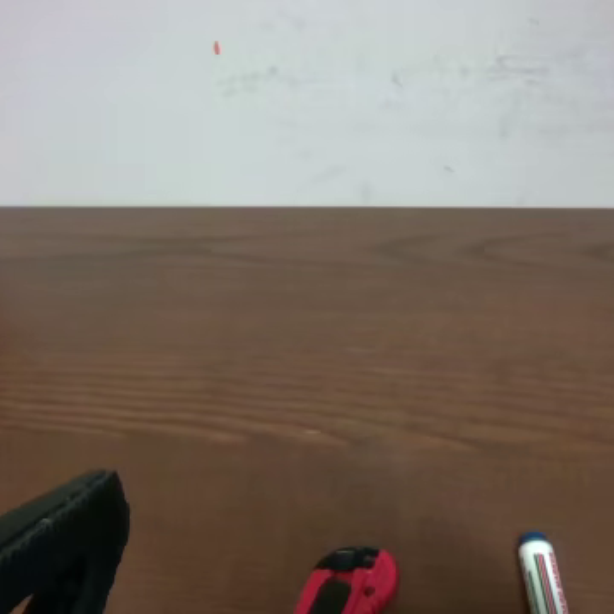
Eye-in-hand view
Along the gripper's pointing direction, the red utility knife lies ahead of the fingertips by 9.1 cm.
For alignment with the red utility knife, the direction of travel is left.
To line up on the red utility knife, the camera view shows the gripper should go down.
